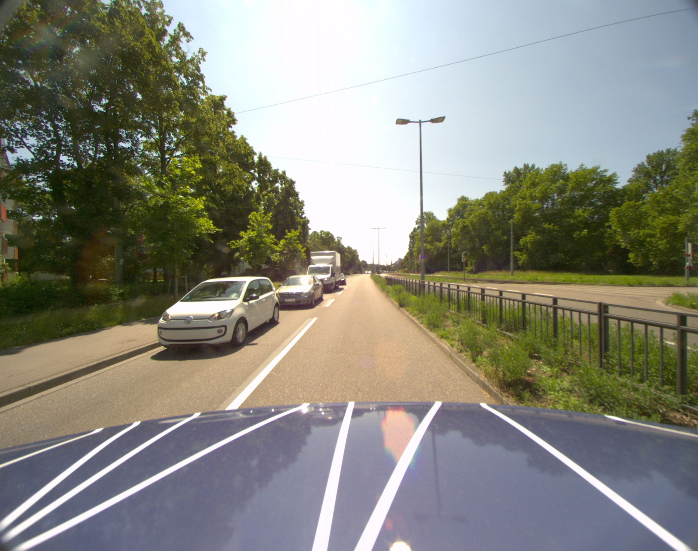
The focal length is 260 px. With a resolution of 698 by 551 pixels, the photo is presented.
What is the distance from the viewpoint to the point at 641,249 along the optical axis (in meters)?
33.5

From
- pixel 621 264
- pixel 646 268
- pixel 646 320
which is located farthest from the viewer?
pixel 621 264

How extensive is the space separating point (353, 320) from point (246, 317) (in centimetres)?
378

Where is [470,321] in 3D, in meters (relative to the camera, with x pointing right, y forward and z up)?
(3.17, 6.65, -1.19)

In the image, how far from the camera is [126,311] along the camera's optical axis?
27.8 feet

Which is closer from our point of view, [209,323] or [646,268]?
[209,323]

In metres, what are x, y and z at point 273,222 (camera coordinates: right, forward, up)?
(-11.58, 39.74, 8.17)

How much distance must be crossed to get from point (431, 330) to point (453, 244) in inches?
2801

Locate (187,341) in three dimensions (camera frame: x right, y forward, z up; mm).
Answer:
(-3083, 4931, -1259)

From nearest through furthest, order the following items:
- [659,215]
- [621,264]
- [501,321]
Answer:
[501,321] < [659,215] < [621,264]

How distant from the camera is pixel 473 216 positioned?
204 feet

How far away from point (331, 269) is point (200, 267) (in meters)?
20.7

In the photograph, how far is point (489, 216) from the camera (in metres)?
68.2

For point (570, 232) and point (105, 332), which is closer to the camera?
point (105, 332)

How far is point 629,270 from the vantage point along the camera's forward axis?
45408 millimetres

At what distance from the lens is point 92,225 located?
10632 mm

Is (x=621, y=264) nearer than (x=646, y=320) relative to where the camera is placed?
No

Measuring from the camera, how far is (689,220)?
28.3 m

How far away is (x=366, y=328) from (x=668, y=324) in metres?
8.99

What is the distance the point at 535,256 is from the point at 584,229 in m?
9.43

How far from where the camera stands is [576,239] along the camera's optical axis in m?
48.6

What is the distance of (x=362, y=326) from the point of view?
7.69 m

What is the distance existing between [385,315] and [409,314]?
1.23 meters
